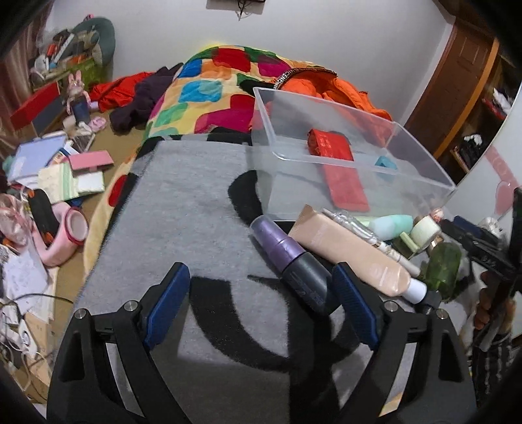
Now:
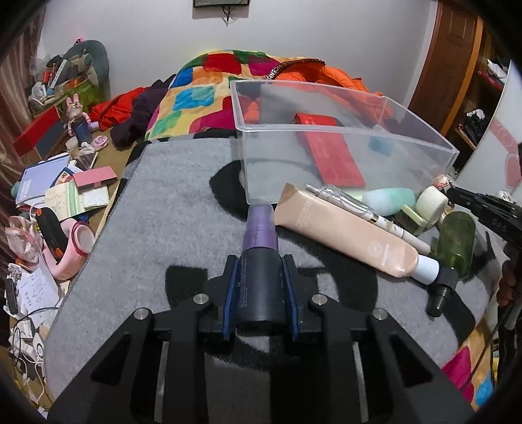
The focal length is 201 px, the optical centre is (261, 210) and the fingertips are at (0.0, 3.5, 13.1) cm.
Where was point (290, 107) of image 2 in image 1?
[302, 118]
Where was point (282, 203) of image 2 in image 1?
[300, 222]
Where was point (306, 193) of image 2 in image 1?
[322, 216]
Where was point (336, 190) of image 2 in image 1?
[349, 216]
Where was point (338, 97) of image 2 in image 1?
[348, 113]
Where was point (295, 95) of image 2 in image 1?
[307, 106]
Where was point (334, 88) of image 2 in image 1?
[347, 107]
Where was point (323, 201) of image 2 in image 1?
[336, 225]
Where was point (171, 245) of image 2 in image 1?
[192, 255]
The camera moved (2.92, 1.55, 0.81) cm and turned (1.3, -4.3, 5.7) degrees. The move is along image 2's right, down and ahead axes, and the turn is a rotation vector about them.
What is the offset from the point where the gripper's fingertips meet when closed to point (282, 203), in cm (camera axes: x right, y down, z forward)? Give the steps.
Same point in image 1: (300, 222)
Lens distortion: small
Without the rotation = (300, 222) rotated by (-1.3, 4.3, -5.7) degrees = (317, 222)
Disparity in x = 317 - 282 = 35 px
Pixels from centre = 317 - 261 = 56 px
Depth = (focal length * move right - pixels from centre * move ahead) / disparity = (201 * 2.92 - 56 * 0.81) / 35 = (586.92 - 45.36) / 35 = 541.56 / 35 = 15.5 cm
Right of the camera = (x - centre x) * depth / focal length = (282 - 261) * 15.5 / 201 = 1.6 cm
Down from the camera = (y - centre y) * depth / focal length = (203 - 210) * 15.5 / 201 = -0.5 cm
Offset = (right, down, depth) - fingertips = (1.6, -0.5, 15.5) - (0.0, 3.5, 13.1) = (1.6, -4.0, 2.4) cm
Between the fingers? no
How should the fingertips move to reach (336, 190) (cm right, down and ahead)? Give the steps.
Same point in image 1: (349, 216)
Lens distortion: too large to triangulate
Depth by eye: about 14.9 cm
Right of the camera: about 5.9 cm
Down from the camera: about -1.6 cm
Offset = (right, down, depth) - fingertips = (5.9, -1.6, 14.9) - (0.0, 3.5, 13.1) = (5.9, -5.1, 1.8) cm
Between the fingers? no
